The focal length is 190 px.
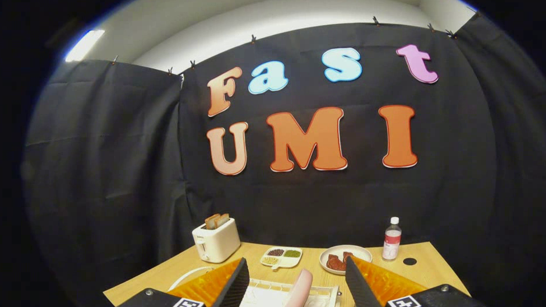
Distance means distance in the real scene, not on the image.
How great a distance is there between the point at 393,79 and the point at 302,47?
505 millimetres

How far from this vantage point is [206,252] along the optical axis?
0.59m

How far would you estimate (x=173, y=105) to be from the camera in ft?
3.92

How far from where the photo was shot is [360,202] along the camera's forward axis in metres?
0.67

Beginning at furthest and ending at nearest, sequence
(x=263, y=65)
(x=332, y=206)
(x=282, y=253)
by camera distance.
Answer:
1. (x=263, y=65)
2. (x=332, y=206)
3. (x=282, y=253)

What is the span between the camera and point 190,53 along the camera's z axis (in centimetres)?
141.3

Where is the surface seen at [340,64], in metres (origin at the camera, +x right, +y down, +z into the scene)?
(0.291, -0.491, 0.764)

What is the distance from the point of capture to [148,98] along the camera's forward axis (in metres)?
1.03

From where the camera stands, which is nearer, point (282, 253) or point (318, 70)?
point (282, 253)

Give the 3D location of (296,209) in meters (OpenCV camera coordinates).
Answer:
(0.098, 0.277, 0.786)

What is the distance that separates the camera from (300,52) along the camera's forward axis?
0.86 meters

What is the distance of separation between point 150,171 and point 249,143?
63.8 cm

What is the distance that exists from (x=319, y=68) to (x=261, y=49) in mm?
424

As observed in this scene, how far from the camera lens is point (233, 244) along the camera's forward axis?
69.5 centimetres

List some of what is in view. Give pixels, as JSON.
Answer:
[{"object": "bright strip light", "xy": [84, 45]}]

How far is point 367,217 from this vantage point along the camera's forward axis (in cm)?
65.2

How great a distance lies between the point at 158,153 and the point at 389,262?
1323 mm

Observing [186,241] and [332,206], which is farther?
[186,241]
